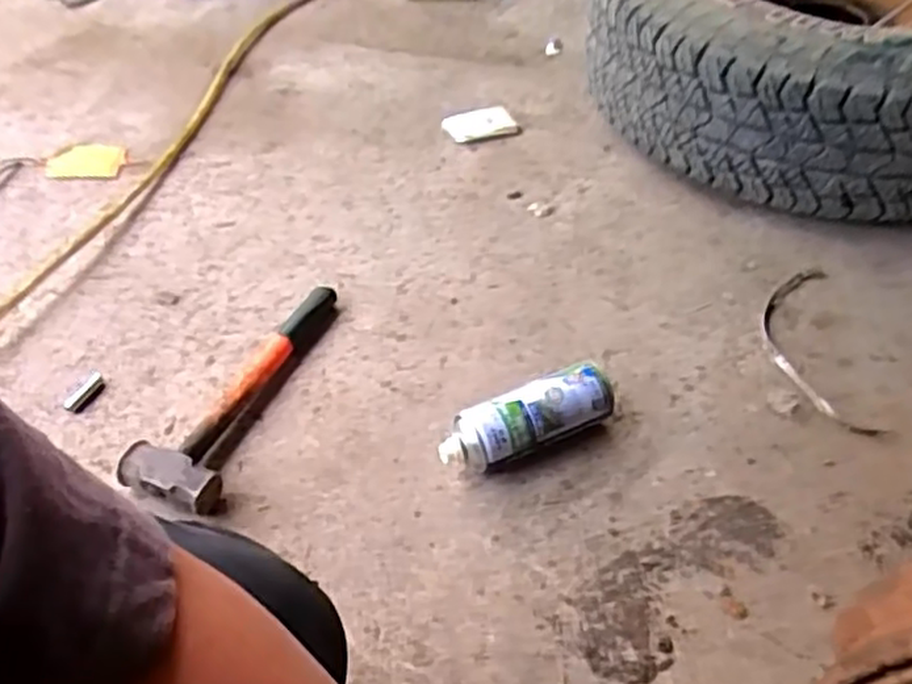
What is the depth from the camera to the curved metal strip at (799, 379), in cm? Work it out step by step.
Edge pixels: (804, 269), (868, 436)
Physical span across the line of sight: about 21.2 cm
Span in pixels = sqrt((868 - 804)^2 + (436 - 269)^2) = 179 px
Focal length: about 790 px
Distance = focal length * physical span / span in pixels = 790 * 21.2 / 179 = 93.6 cm
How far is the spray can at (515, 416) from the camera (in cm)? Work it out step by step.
Edge pixels: (439, 456), (610, 383)
Physical span across the line of sight: about 19.3 cm
Span in pixels = sqrt((610 - 439)^2 + (456 - 383)^2) = 186 px
Distance = focal length * physical span / span in pixels = 790 * 19.3 / 186 = 82.0 cm
